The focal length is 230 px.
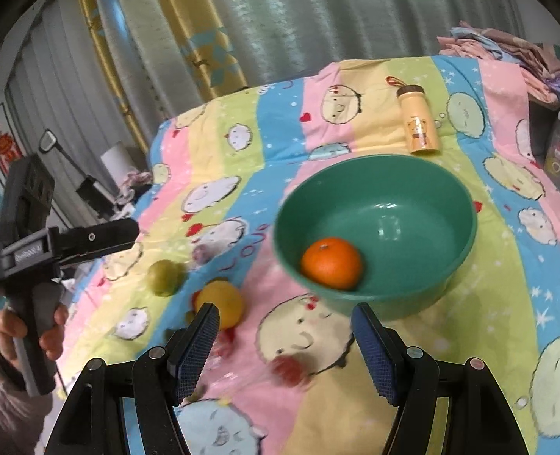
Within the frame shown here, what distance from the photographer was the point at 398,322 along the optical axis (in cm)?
18.6

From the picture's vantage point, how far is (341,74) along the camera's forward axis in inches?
16.75

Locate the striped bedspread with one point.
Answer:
(496, 288)

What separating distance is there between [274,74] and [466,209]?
0.92 metres

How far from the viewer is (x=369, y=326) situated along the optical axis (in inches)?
3.35

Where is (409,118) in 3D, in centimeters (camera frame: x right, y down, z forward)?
(24.7, -21.8, 36.8)

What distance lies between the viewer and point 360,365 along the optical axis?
0.560 feet

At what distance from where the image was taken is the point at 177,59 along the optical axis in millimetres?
846

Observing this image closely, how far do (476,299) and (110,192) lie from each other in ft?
5.79

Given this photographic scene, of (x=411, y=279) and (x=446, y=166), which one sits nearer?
(x=411, y=279)

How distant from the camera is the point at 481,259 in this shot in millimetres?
192

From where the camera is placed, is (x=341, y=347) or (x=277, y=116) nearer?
(x=341, y=347)

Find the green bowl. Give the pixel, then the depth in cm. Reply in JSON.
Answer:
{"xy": [432, 285], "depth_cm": 13.0}

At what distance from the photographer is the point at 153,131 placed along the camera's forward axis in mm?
1020

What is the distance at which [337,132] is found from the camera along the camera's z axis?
484mm

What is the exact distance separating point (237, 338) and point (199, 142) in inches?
23.10

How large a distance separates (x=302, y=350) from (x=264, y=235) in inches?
7.76

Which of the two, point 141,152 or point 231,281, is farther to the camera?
point 141,152

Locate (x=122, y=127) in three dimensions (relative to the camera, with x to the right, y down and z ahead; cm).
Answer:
(-96.4, -63.2, 110.7)
